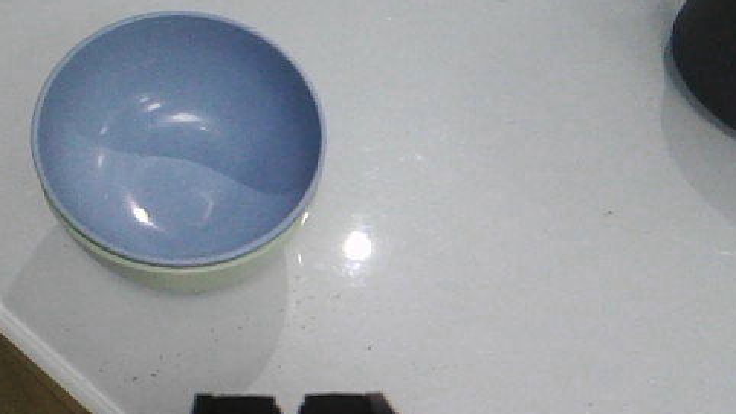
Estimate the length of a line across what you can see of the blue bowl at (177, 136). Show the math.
Real size ~ 13.3 cm
Edges: (32, 144), (322, 136)
Size in the image = sqrt((322 - 32)**2 + (144 - 136)**2) = 290 px
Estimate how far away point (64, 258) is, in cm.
39.3
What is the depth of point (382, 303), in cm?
39.0
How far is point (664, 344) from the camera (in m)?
0.390
